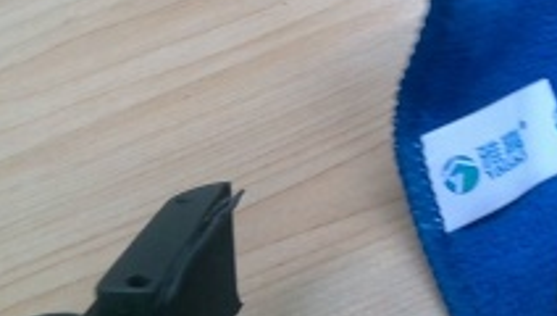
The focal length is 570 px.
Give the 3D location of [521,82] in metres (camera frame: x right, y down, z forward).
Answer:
(0.060, -0.019, 0.137)

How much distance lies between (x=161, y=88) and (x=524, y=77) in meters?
0.10

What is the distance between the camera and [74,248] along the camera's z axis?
0.14 m

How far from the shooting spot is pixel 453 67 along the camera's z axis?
0.14 m

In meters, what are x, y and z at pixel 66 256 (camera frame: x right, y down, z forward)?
(-0.048, 0.023, 0.136)

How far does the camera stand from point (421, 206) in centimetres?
12.3

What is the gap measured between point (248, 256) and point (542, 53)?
0.290 feet

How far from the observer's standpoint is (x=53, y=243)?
0.14 metres

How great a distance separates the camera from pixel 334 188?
0.13 m

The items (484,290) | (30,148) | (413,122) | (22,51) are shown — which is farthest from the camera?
(22,51)

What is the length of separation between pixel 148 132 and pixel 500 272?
9.4 centimetres

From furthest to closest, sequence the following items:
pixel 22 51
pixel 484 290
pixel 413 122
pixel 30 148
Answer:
pixel 22 51
pixel 30 148
pixel 413 122
pixel 484 290

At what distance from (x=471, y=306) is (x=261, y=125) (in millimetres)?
69

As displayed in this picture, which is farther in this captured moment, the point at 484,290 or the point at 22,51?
the point at 22,51

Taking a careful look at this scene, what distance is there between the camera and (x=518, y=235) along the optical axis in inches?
4.56

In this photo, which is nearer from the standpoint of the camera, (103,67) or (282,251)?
(282,251)

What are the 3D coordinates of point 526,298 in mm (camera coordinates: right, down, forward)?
(47, 26, 102)

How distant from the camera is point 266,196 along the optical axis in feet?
0.44

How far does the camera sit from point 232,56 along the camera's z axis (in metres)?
0.16

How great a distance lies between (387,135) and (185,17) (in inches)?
3.00

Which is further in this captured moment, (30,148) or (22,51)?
(22,51)

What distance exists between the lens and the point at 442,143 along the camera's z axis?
12.8cm
